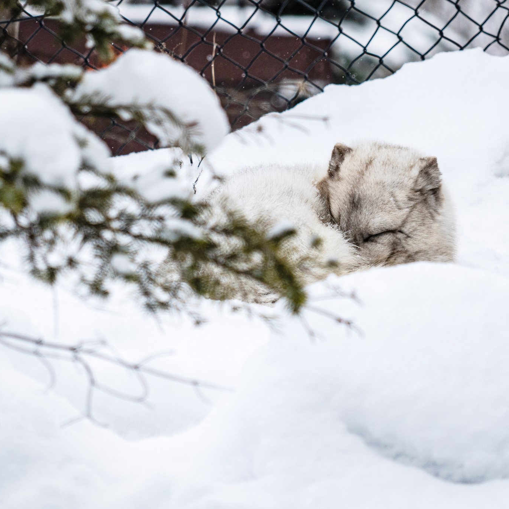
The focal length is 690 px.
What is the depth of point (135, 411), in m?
0.765
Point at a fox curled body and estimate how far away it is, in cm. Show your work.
Position in the image: (345, 210)
Edges: (214, 208), (451, 206)
Size in the image = √((451 − 214)² + (208 − 206)²) = 237 px
True size ≈ 40.0 cm
Depth = focal length × true size ÷ size in the image = 690 × 40.0 ÷ 237 = 116.5 cm
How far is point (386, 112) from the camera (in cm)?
161.1
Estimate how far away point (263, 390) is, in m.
0.716
